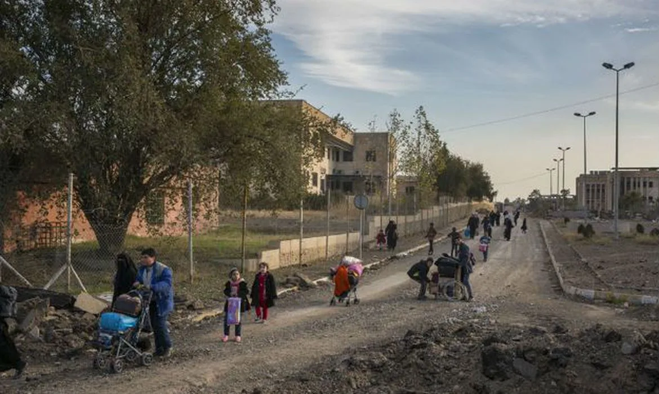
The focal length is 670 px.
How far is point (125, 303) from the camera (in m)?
8.48
